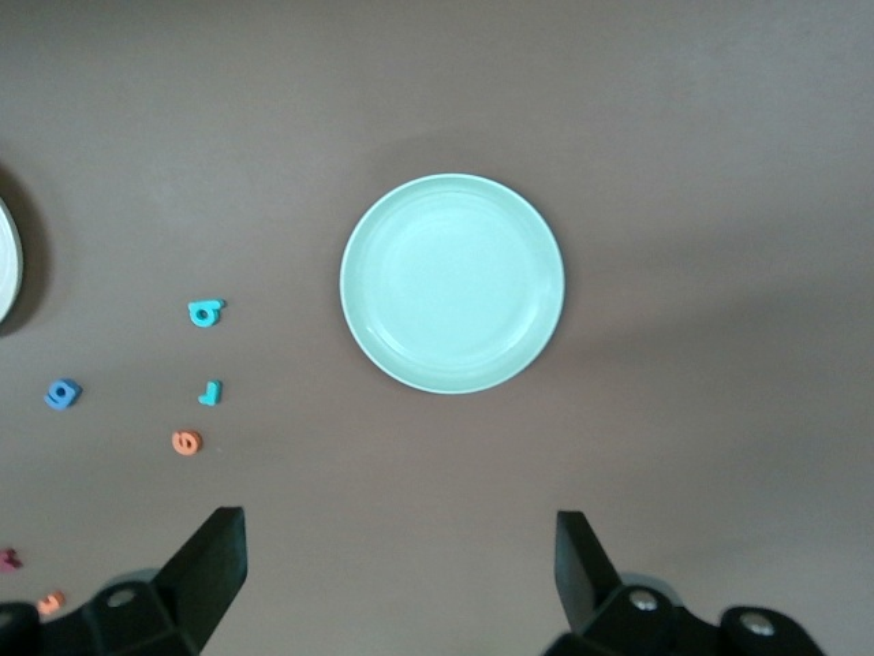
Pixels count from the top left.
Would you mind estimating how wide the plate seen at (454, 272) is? 19.8 cm
